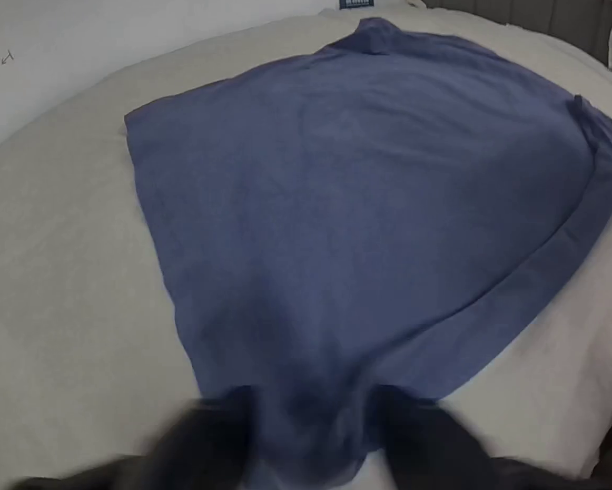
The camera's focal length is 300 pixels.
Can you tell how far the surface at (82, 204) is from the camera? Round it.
Roughly 10 inches
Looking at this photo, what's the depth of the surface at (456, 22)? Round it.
Roughly 26 inches
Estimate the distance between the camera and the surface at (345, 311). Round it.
Roughly 6 inches
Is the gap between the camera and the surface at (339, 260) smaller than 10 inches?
Yep
